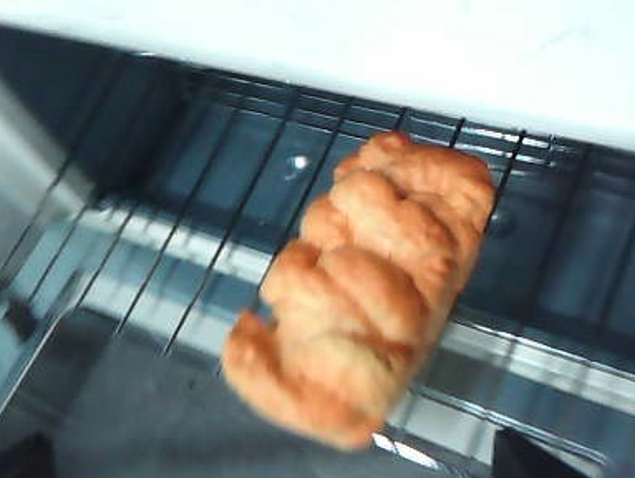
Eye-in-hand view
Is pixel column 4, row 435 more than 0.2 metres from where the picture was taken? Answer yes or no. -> yes
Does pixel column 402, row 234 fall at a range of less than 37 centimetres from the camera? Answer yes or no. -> yes
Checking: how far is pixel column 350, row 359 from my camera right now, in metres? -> approximately 0.207 metres
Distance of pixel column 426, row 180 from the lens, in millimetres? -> approximately 225 millimetres
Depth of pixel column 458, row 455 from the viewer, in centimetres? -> approximately 30.8 centimetres
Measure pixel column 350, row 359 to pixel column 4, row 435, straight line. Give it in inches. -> approximately 9.0 inches
